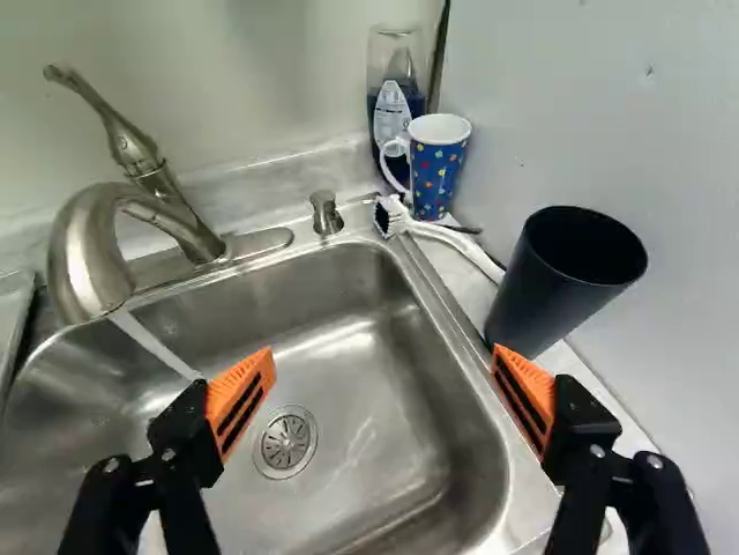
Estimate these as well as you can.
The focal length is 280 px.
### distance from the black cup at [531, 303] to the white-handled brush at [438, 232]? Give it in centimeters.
22.2 cm

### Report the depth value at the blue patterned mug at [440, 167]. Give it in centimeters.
39.2 cm

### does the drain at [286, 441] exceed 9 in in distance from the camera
Yep

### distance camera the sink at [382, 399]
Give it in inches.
20.0 in

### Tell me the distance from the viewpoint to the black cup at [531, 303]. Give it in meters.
0.241 m

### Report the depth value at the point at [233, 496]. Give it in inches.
17.3 in

